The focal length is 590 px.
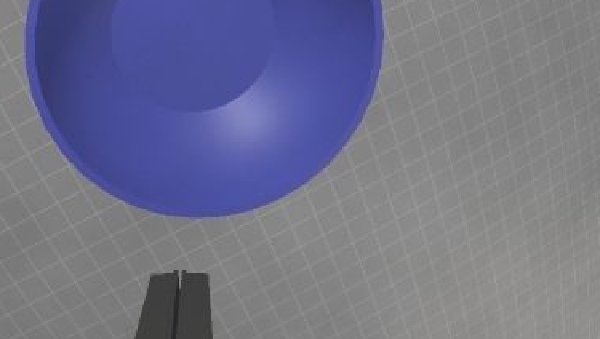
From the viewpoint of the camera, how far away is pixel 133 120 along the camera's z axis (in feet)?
0.654

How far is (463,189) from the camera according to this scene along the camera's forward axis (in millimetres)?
274

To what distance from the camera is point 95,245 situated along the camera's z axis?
0.727ft

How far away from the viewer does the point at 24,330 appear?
0.733ft

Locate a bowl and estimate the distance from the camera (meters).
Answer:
(204, 39), 0.204 meters

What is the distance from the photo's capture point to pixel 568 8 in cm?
26.1

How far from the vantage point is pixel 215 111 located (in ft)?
0.704

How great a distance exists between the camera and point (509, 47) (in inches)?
10.07
